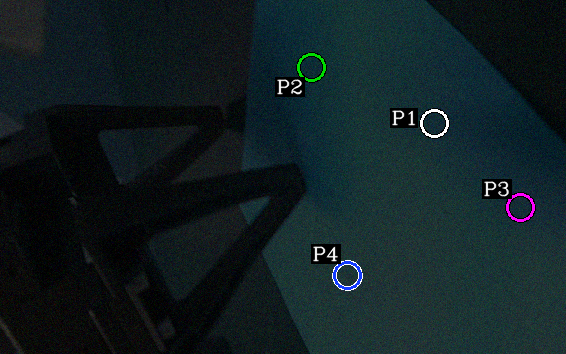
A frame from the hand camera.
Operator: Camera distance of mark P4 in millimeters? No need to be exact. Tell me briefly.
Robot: Estimated at 190 mm.
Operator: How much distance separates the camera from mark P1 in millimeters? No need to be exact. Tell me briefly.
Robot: About 117 mm from the camera.
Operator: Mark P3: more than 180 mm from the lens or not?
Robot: No
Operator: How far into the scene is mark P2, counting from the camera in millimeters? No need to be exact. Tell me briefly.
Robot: Approximately 172 mm.
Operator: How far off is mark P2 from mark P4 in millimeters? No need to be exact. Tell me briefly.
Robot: About 76 mm.
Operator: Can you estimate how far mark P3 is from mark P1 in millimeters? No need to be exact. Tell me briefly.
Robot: About 31 mm, straight-line.
